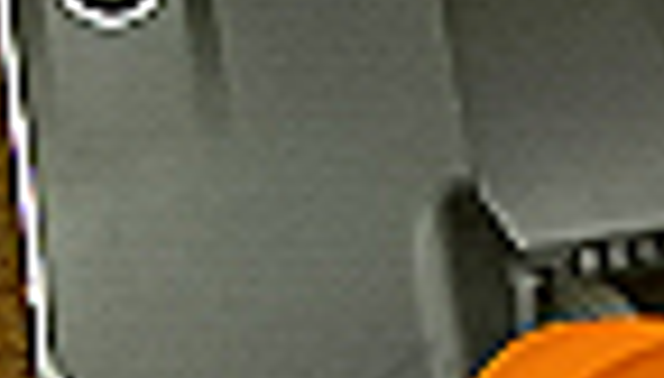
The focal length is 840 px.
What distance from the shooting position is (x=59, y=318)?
39.2 centimetres

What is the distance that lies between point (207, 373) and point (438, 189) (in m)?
0.148

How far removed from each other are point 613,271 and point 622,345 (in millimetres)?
310

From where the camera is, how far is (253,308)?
1.331 feet

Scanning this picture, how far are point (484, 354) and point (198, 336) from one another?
140 mm

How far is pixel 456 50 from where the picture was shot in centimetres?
47.9

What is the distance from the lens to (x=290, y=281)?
410 mm

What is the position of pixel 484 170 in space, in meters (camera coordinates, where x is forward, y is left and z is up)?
(0.463, -0.084, 0.010)

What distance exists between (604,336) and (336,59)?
0.300 metres

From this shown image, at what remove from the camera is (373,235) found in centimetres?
42.1

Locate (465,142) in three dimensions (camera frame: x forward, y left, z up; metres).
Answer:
(0.451, -0.072, 0.025)

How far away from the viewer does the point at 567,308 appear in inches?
15.04

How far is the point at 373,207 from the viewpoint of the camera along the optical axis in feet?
1.394

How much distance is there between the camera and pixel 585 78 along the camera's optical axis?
0.494 meters

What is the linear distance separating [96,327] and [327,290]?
111 millimetres

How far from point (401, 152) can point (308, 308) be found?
0.094 meters

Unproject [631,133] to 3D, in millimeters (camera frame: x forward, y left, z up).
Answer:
(493, -177, 32)

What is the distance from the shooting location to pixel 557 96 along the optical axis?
487 millimetres
